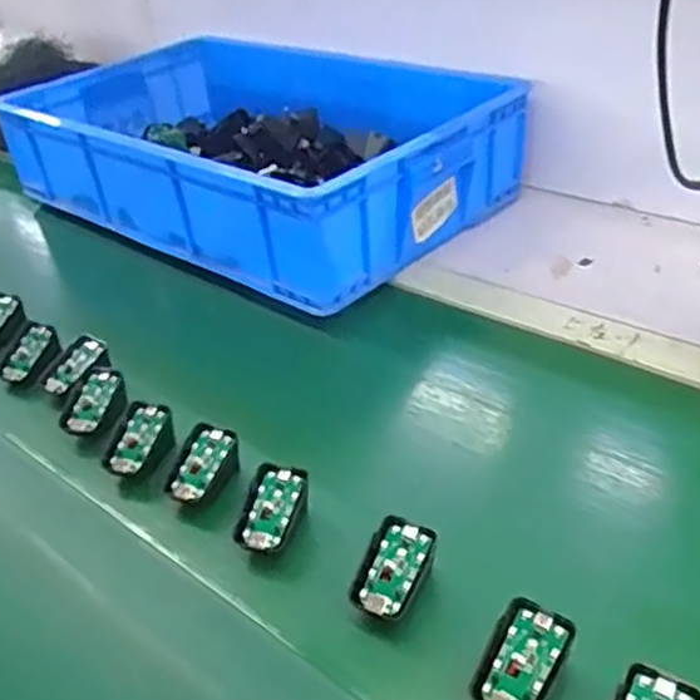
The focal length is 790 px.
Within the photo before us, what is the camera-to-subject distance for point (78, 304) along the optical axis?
1085 millimetres

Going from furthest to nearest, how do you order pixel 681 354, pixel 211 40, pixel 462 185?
pixel 211 40, pixel 462 185, pixel 681 354

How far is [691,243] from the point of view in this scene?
35.43 inches

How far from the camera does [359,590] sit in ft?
1.74

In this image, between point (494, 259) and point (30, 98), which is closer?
point (494, 259)

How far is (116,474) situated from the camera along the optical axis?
0.68 metres

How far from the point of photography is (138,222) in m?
1.01

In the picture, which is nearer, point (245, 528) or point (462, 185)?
point (245, 528)

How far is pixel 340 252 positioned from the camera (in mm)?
812

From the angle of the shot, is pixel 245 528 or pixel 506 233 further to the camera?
pixel 506 233

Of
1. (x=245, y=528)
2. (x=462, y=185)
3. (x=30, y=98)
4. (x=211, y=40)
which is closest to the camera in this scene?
(x=245, y=528)

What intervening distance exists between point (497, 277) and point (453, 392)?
0.687ft

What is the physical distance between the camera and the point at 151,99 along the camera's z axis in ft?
4.34

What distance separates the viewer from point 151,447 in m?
0.67

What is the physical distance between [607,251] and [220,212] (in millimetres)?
442

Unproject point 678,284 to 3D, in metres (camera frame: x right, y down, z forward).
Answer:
(0.345, -0.069, 0.838)

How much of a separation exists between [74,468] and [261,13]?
95.2cm

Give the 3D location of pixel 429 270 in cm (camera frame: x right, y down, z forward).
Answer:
(9.1, -9.1, 90.5)

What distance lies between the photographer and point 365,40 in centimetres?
140.3

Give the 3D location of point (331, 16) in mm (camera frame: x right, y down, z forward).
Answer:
(-32, -578, 1386)

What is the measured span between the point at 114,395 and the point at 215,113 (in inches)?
31.55

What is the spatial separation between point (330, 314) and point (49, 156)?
20.66 inches

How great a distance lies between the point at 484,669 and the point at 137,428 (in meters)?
0.36
